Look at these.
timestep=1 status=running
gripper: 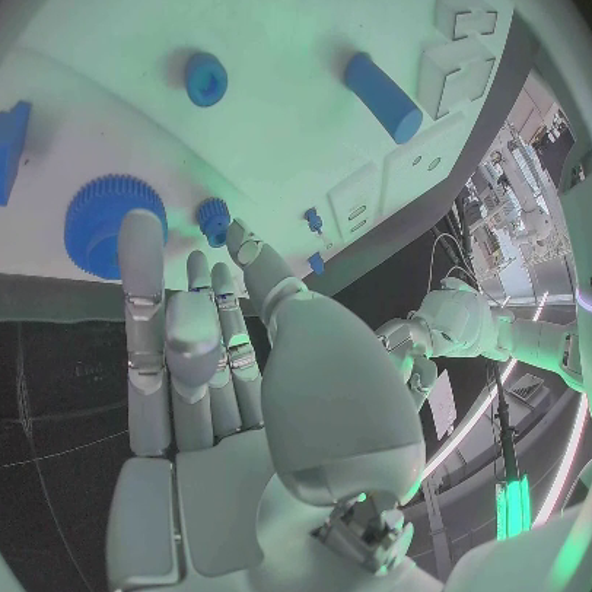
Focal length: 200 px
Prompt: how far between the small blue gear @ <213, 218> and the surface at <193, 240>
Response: 3.6 centimeters.

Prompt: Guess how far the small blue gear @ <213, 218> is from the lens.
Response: 11.3 centimeters.

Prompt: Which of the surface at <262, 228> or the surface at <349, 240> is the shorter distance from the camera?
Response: The surface at <262, 228>.

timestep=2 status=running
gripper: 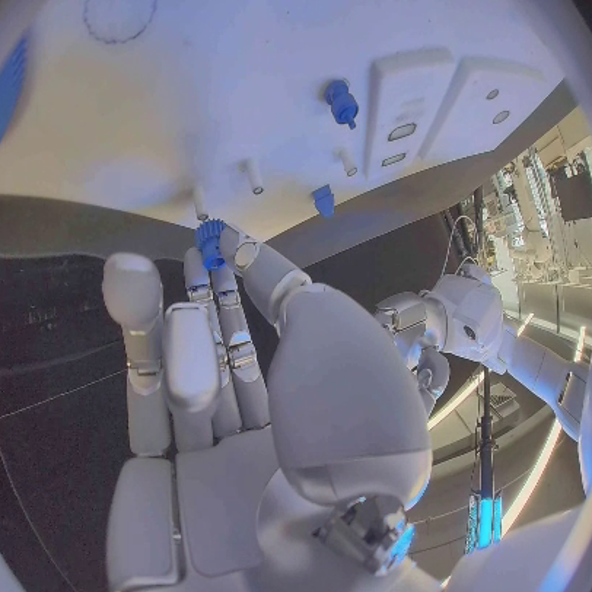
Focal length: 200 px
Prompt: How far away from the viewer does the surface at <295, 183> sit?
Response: 16.7 centimeters.

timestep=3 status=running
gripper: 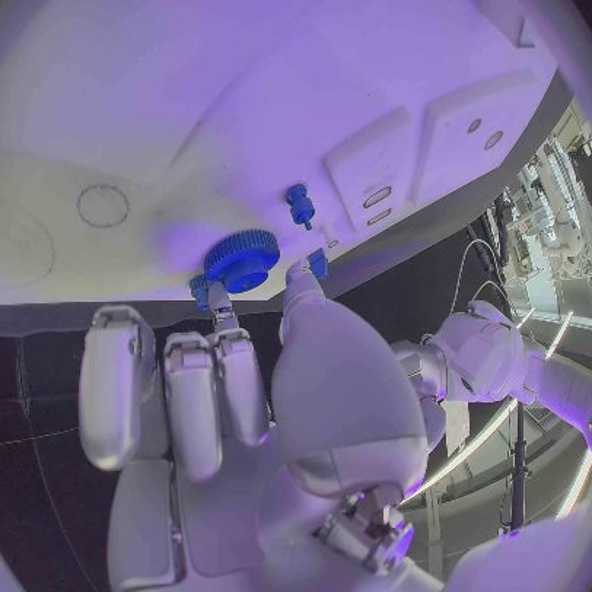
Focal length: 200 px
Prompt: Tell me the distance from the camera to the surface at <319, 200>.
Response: 13.0 centimeters.

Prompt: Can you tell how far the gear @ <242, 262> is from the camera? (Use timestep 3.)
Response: 13.0 centimeters.

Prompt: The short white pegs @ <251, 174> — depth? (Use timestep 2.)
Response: 11.9 centimeters.

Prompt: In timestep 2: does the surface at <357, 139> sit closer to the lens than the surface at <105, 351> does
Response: Yes.

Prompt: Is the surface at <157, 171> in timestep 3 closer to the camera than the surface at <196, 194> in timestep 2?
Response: Yes.

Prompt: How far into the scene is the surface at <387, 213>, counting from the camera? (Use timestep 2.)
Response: 36.6 centimeters.

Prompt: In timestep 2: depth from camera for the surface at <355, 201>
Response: 26.0 centimeters.

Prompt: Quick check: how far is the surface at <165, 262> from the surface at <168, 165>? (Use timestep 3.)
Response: 6.7 centimeters.

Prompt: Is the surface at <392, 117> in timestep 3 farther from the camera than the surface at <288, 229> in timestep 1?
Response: No.

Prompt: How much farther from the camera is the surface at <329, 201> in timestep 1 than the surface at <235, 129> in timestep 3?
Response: 12.8 centimeters.

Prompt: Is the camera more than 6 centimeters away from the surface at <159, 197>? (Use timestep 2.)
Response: Yes.

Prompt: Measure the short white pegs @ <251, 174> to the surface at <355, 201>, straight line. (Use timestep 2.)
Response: 18.4 centimeters.

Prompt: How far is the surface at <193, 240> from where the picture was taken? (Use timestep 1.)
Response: 13.6 centimeters.

